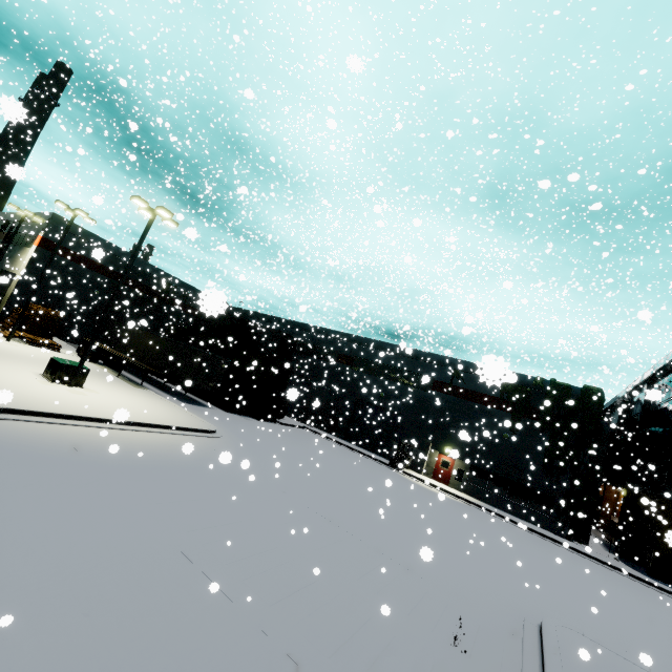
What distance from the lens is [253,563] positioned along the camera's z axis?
25.4 ft

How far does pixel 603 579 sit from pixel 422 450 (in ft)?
46.5

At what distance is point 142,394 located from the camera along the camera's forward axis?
20891 millimetres

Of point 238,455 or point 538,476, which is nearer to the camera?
point 238,455

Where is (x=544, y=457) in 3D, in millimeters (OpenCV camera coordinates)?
(16002, 9311, 25797)

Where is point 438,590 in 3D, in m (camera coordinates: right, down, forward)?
(2.95, 7.34, 9.68)

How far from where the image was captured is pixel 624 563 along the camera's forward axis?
74.2 ft

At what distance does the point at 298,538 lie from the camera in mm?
9797

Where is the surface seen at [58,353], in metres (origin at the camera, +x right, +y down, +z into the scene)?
(-20.38, 1.27, 24.66)

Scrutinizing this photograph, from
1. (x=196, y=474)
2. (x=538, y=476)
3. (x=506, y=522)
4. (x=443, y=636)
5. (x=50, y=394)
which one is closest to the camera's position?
(x=443, y=636)

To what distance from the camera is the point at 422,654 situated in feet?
22.0

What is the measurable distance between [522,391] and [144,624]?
29.3 m

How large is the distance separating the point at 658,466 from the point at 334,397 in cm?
2719

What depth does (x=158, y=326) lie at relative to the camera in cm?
4147

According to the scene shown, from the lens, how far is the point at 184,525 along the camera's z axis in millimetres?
8266

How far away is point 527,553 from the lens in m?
17.2

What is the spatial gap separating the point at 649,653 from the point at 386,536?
8.61 metres

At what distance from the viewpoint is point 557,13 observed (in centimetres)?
766

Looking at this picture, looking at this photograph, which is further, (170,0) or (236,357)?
(236,357)

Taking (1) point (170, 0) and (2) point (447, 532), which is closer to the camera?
(2) point (447, 532)

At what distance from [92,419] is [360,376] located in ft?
84.0

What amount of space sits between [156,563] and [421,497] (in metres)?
18.6

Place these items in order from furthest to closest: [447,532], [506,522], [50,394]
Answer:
[506,522] > [447,532] > [50,394]
